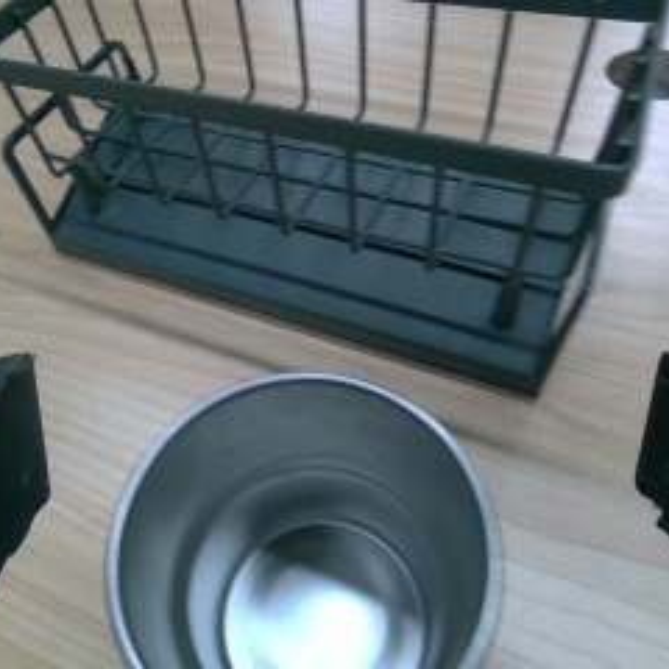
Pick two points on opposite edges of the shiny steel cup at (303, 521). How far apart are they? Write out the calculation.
True span ~ 7.9 cm
Edge pixels: (115, 521), (494, 521)
Span in the image = 494 - 115 = 379 px
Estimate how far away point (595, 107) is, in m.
0.319
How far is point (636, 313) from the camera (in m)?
0.241
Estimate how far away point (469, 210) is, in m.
0.249
